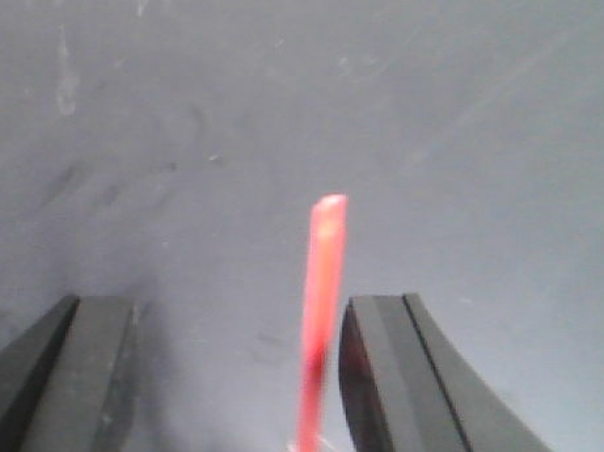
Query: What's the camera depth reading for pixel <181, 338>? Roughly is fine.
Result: 20 cm.
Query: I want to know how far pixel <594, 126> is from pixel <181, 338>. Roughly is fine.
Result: 18 cm.
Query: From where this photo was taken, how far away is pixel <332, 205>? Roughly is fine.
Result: 23 cm.
